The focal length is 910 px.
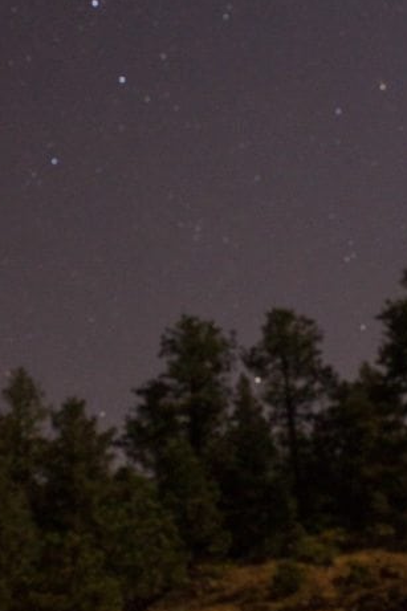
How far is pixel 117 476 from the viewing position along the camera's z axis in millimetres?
36048

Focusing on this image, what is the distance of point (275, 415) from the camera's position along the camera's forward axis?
4872 cm

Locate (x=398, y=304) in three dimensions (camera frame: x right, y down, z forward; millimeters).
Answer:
(7703, -23, 36246)

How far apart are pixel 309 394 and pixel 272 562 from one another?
18.0m

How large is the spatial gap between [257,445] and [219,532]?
9248 millimetres

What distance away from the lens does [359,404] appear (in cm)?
4671

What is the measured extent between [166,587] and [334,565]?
534 centimetres

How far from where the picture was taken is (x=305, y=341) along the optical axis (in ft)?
162

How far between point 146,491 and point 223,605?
6.76 metres

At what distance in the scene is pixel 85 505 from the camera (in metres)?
30.5

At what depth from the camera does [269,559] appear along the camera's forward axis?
33222 mm

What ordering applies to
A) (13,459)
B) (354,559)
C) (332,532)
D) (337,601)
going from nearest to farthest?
(337,601) → (354,559) → (332,532) → (13,459)

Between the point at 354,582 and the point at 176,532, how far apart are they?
9.08 meters

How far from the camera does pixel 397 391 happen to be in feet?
117

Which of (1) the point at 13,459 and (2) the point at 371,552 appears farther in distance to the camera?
(1) the point at 13,459

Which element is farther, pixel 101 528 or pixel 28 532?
pixel 28 532

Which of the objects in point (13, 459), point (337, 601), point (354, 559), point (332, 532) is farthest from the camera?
point (13, 459)

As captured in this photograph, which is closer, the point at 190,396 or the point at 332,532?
the point at 332,532

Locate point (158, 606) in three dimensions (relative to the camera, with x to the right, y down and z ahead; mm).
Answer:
(-1353, 8992, 27198)

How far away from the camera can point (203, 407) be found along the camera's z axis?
155ft

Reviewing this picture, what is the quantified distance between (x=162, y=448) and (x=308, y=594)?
62.4ft

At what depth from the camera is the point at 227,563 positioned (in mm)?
33367

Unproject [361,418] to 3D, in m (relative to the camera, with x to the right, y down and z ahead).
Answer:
(7.96, 5.74, 46.31)
